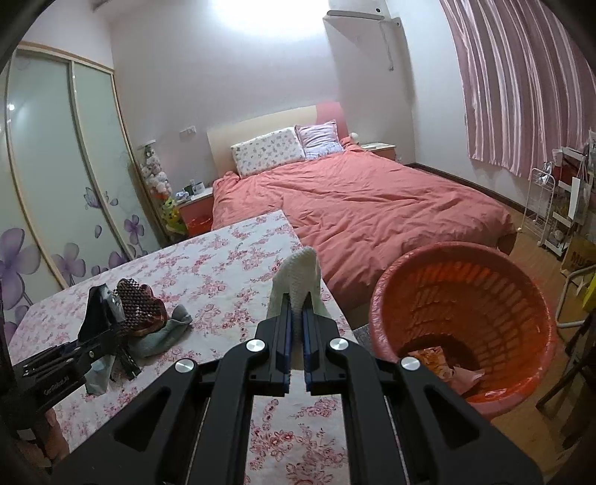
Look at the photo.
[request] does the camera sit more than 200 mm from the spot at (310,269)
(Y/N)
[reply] N
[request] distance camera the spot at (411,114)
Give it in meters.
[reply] Its depth is about 2.457 m.
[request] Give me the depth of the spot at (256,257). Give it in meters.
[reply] I'd estimate 0.388 m.
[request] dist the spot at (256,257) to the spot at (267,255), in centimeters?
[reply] Around 2.0 cm, point to point.
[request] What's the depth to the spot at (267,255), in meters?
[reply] Depth: 0.385 m.
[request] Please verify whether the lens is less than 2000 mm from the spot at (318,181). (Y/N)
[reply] Y
